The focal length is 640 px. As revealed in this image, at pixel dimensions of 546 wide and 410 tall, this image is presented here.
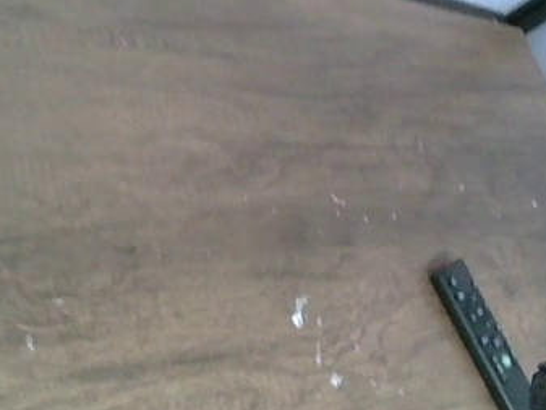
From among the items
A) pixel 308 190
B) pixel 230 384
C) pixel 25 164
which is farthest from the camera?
pixel 308 190

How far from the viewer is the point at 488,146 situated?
24.85 inches

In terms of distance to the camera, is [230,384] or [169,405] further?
[230,384]

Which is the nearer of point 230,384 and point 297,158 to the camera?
point 230,384

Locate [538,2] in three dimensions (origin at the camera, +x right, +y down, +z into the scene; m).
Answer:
(0.336, -0.257, 0.813)

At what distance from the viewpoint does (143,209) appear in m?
0.355

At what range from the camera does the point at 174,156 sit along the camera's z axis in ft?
1.259

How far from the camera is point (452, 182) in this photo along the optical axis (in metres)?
0.566

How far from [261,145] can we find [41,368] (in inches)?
8.35

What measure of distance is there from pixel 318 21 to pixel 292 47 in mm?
53

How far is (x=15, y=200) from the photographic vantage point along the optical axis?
0.310m

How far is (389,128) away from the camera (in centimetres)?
53.7

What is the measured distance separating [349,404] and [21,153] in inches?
9.55

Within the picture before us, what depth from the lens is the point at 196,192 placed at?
384mm

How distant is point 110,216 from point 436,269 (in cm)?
27.2

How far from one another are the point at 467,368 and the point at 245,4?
0.319 m

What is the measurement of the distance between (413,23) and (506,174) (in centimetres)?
17.3

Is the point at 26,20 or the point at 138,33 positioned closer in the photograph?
the point at 26,20

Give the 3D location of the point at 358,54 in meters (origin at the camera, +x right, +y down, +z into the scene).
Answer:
(0.074, -0.131, 0.553)

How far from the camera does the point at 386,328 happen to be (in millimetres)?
443

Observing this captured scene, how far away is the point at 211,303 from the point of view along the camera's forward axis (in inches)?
14.18

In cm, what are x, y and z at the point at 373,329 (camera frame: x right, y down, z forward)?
(6.6, 8.3, 43.4)

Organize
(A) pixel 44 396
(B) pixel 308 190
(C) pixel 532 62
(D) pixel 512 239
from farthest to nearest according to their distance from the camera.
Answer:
(C) pixel 532 62
(D) pixel 512 239
(B) pixel 308 190
(A) pixel 44 396
